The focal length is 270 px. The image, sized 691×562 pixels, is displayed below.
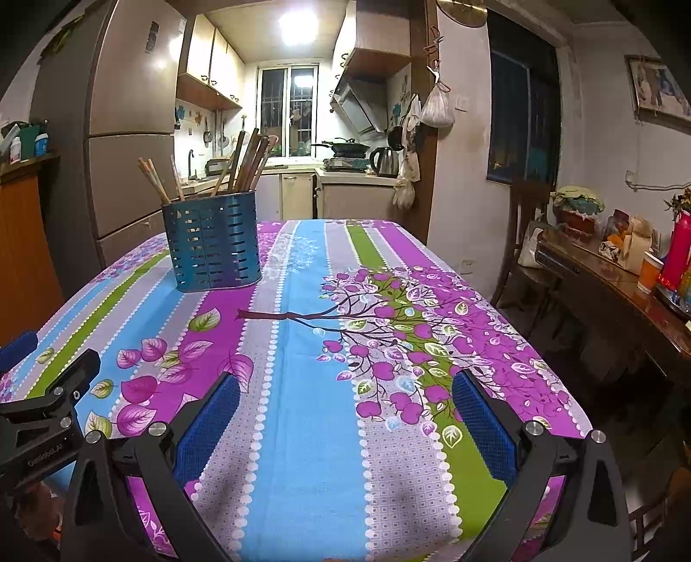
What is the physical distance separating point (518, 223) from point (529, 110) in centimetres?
85.9

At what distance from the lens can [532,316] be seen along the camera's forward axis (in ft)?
4.70

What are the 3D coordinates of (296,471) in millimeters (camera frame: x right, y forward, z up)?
(-33, 151, -120)

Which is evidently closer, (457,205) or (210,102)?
(457,205)

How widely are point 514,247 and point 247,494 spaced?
182.9 cm

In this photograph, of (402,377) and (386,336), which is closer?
(402,377)

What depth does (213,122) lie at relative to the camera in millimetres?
2485

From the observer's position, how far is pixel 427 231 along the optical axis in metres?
1.42

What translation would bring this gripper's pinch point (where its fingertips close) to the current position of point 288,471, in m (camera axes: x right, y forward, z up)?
(-0.039, 0.021, -0.084)

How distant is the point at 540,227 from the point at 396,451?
1.75 metres

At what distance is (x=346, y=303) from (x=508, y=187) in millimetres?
1606

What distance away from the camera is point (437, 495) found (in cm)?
13.1

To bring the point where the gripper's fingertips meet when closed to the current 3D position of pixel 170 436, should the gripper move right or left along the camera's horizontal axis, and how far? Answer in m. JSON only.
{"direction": "left", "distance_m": 0.055}

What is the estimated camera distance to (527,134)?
1.25 m

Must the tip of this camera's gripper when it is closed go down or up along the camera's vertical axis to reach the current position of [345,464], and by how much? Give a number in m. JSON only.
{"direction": "down", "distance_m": 0.081}

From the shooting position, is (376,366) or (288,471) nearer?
(288,471)

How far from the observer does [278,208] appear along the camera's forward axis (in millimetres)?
2899

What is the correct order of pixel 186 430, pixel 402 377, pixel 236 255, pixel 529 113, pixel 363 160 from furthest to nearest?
pixel 363 160 > pixel 529 113 > pixel 236 255 > pixel 402 377 > pixel 186 430

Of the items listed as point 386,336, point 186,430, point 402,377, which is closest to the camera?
point 186,430

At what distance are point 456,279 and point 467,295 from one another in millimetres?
57

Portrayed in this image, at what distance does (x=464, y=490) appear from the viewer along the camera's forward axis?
0.13m

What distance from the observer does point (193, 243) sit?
336 millimetres

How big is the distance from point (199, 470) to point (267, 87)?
150.90 inches

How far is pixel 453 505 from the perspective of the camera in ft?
0.40

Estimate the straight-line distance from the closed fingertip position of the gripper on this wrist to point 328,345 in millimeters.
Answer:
146

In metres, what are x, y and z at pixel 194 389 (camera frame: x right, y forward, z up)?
(-0.138, 0.207, -0.087)

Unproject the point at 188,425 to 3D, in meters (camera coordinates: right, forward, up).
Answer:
(-0.051, 0.069, -0.043)
